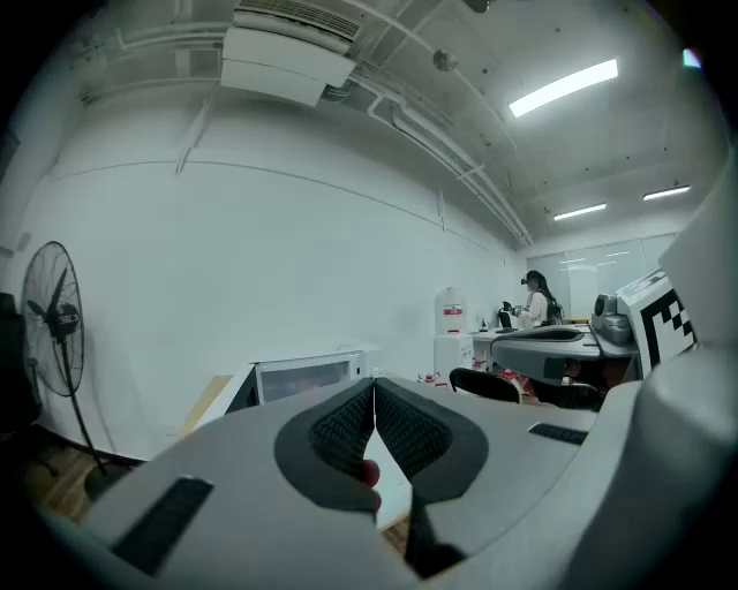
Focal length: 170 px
1. What's the distance to the point at <295, 341> from the camera position in m? No need to be exact. Leave out the unit.
1.0
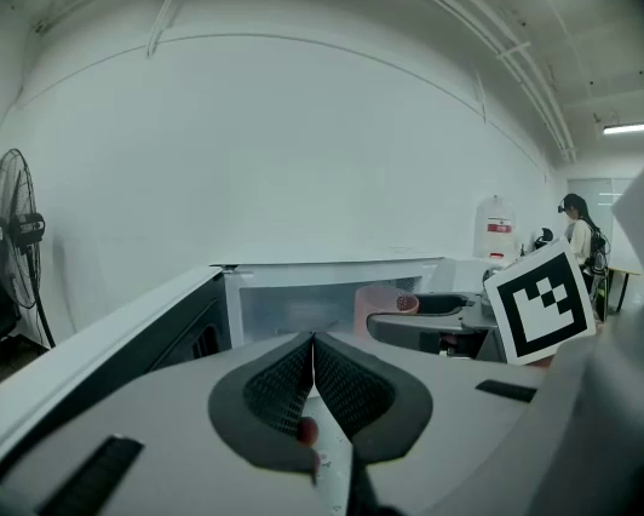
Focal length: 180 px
2. What's the distance to the point at <218, 158> from the camera position in m? No need to be exact. Leave out the unit.
0.6
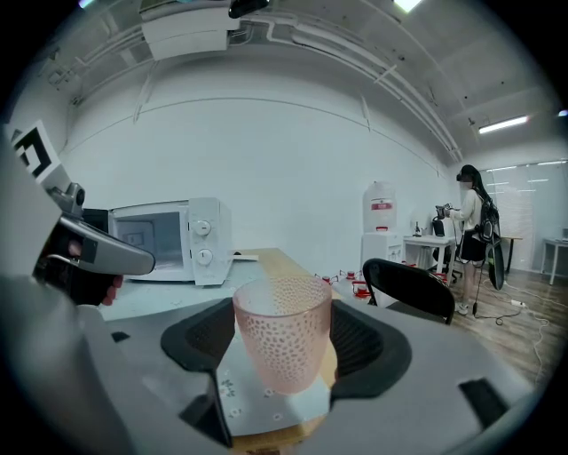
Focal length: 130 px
3. What's the distance to the point at <363, 171> from the camera position in m? No need to be exact. Leave out the unit.
1.2
